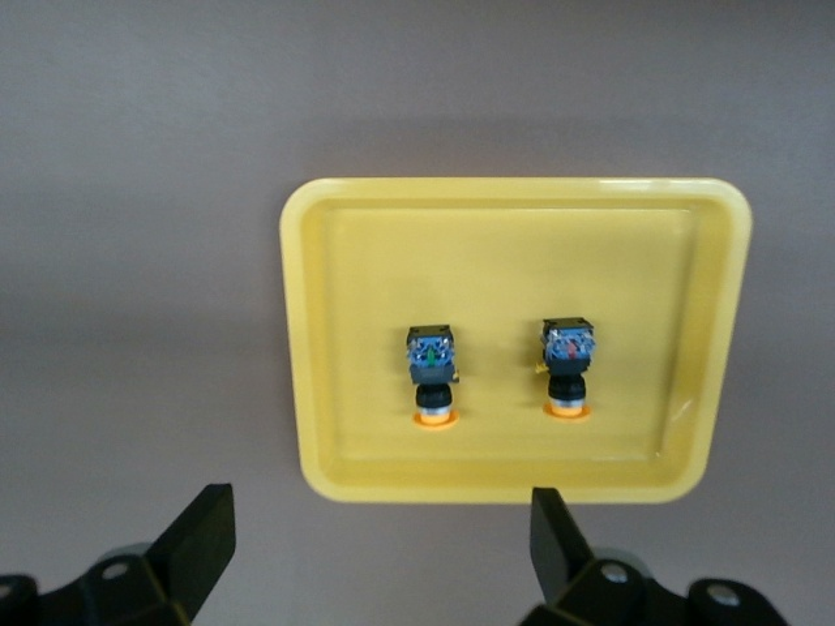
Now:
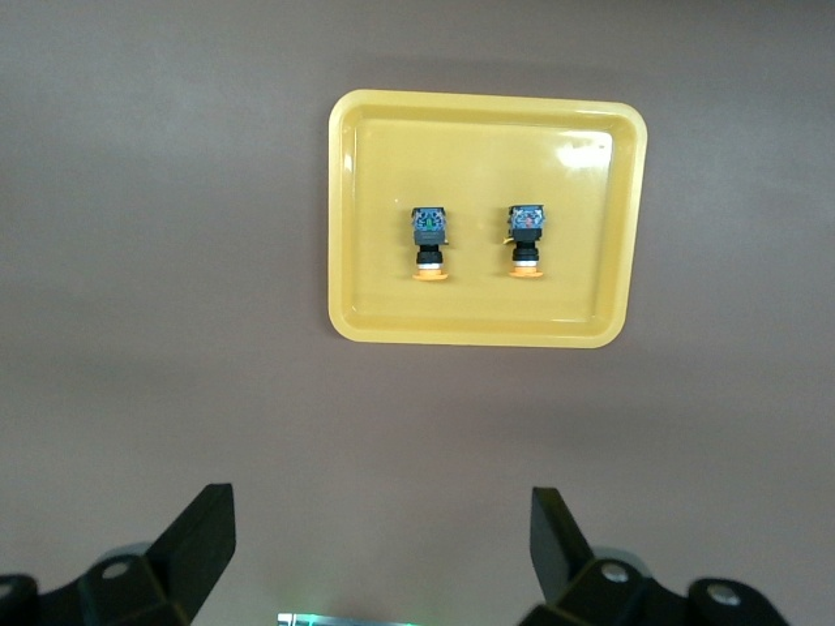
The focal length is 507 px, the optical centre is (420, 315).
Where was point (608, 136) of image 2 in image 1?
[690, 216]
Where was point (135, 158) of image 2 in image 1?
[29, 275]
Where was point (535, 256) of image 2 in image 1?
[580, 391]
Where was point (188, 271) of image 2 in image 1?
[119, 412]
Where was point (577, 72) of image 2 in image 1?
[644, 127]
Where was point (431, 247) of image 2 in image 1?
[435, 386]
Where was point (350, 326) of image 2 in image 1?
[332, 484]
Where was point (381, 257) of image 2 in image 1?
[369, 389]
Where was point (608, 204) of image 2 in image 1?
[686, 310]
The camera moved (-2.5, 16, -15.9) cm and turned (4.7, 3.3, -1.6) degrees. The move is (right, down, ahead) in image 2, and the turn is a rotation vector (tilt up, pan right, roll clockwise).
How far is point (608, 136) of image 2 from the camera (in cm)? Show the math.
In image 1: (690, 216)
Lens distortion: small
Without the rotation = (690, 216) rotated by (-4.7, -3.3, 1.6) degrees = (653, 268)
Disparity in y = 268 − 136 = 132 px
Pixels from centre = 268 − 315 = -47 px
Depth = (focal length × move down − pixels from centre × move ahead) / disparity = (507 × 16 − (-47) × (-15.9)) / 132 = (8112 − 747.3) / 132 = 7364.7 / 132 = 55.8 cm
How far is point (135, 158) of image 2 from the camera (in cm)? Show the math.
In image 1: (29, 275)
Lens distortion: small
Without the rotation = (29, 275) rotated by (-4.7, -3.3, 1.6) degrees = (-17, 304)
Disparity in x = -17 − 135 = -152 px
Pixels from centre = -17 − 420 = -437 px
Depth = (focal length × move right − pixels from centre × move ahead) / disparity = (507 × (-2.5) − (-437) × (-15.9)) / (-152) = (-1267.5 − 6948.3) / (-152) = -8215.8 / (-152) = 54.1 cm
